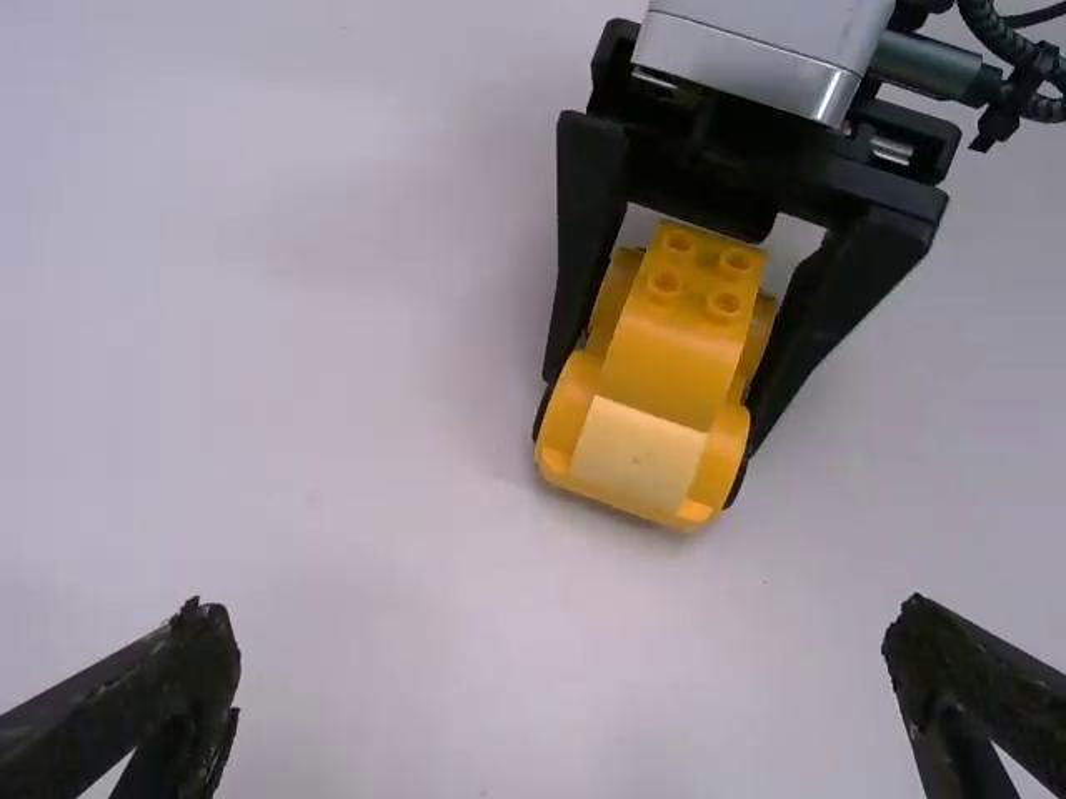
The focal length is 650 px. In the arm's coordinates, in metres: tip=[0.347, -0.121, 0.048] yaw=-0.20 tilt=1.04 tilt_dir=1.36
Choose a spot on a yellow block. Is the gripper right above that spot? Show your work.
Yellow block: pixel (645, 425)
Where the gripper would land: (542, 725)
Error right in the picture ≈ 0.026 m
Error up in the picture ≈ 0.067 m
Picture right, in the arm's axes = (cos(yaw), sin(yaw)) = (cos(-0.20), sin(-0.20)) = (0.980, -0.199)
Picture up, in the arm's axes = (-sin(yaw), cos(yaw)) = (0.199, 0.980)
Move = error right · picture right + error up · picture up = 0.026 · (0.980, -0.199) + 0.067 · (0.199, 0.980) = (0.039, 0.060) m
Target = tip + move = (0.347, -0.121) + (0.039, 0.060) = (0.386, -0.061) m
Distance to move = √(0.039² + 0.060²) = 0.072 m
Lined up (within 0.02 m)? 0.072 ≥ 0.02, so no
